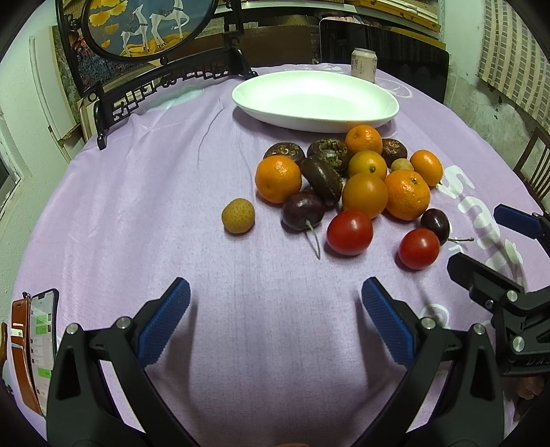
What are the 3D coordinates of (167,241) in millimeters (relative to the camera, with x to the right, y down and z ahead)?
(-87, 19, 156)

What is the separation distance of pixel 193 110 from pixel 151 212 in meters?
0.252

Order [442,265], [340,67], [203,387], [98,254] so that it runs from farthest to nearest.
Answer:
[340,67] → [98,254] → [442,265] → [203,387]

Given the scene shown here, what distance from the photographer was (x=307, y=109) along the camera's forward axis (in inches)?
11.20

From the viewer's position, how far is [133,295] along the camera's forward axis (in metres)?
0.126

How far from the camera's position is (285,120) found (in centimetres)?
21.3

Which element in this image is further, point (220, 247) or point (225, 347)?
point (220, 247)

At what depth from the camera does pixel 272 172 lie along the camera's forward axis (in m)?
0.154

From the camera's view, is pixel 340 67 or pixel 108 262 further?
pixel 340 67

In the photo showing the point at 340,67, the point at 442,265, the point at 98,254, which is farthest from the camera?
the point at 340,67

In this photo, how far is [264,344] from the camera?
0.109 metres

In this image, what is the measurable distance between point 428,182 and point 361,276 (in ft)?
0.429

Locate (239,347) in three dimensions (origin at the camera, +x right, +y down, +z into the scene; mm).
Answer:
(-21, 77, 108)

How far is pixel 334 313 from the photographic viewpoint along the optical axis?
11.8 centimetres

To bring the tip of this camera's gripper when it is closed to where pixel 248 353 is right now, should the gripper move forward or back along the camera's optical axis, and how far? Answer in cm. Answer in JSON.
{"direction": "back", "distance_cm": 2.5}

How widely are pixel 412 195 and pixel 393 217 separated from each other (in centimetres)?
2.9

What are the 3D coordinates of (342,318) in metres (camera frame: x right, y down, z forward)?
(0.042, 0.062, 0.116)

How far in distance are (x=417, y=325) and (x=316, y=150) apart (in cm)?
16.6

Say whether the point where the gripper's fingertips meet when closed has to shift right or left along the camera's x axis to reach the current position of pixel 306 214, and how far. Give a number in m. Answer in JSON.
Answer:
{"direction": "right", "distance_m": 0.022}

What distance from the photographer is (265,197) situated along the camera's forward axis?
0.554 feet

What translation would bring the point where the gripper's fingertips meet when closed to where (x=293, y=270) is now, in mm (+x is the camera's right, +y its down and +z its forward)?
(12, 0, 9)

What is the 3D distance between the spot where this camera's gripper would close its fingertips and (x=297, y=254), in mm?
24

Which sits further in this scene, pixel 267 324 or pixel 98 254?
pixel 98 254

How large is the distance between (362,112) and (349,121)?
0.384ft

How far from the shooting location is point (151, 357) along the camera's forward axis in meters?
0.059

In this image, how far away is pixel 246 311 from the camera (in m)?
0.122

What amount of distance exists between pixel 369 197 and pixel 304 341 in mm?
105
